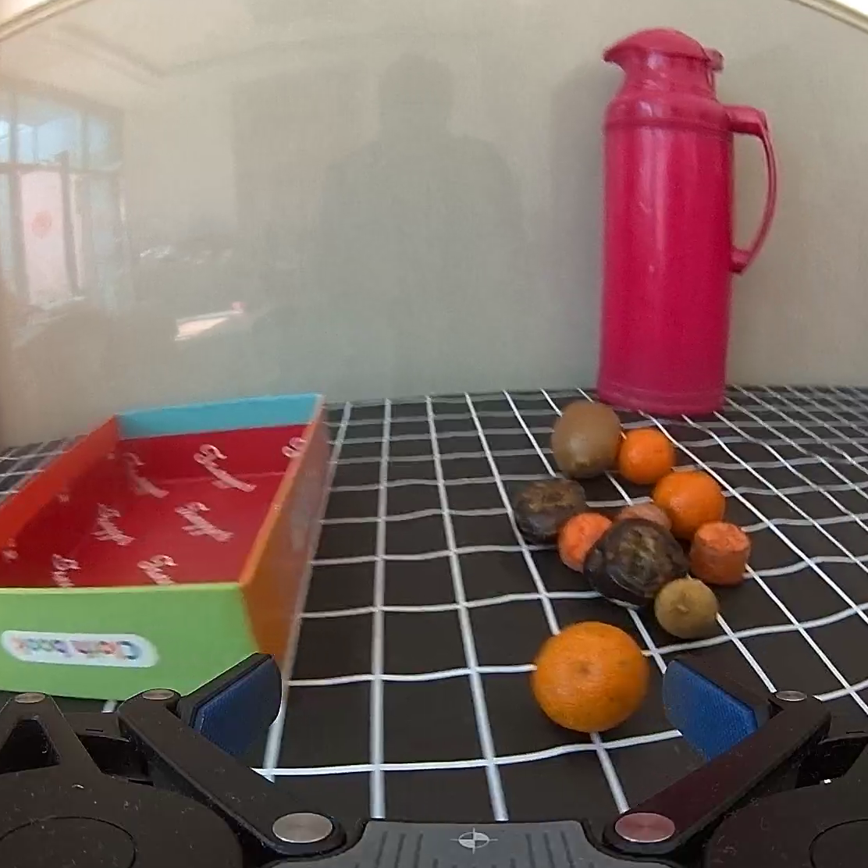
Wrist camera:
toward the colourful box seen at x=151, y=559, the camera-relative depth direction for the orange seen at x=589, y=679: farther
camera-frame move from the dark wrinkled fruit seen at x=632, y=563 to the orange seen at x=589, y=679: 3 cm to the left, 3 cm down and 7 cm back
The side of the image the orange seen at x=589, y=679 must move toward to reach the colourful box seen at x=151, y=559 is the left.
